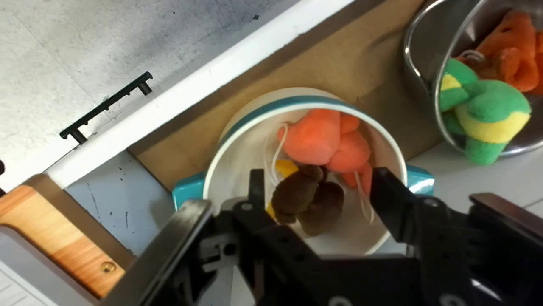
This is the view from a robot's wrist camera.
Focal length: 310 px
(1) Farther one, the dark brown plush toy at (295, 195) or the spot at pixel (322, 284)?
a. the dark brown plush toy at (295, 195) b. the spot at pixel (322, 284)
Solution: a
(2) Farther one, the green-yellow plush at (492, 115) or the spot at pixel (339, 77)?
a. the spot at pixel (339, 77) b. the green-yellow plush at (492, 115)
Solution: a
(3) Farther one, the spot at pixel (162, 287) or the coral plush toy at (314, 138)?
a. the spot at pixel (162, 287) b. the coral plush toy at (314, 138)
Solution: b
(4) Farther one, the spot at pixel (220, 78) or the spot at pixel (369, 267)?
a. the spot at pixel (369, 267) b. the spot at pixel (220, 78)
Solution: b
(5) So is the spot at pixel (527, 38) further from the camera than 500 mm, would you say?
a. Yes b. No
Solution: b
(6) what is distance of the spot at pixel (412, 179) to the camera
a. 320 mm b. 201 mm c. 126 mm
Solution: b
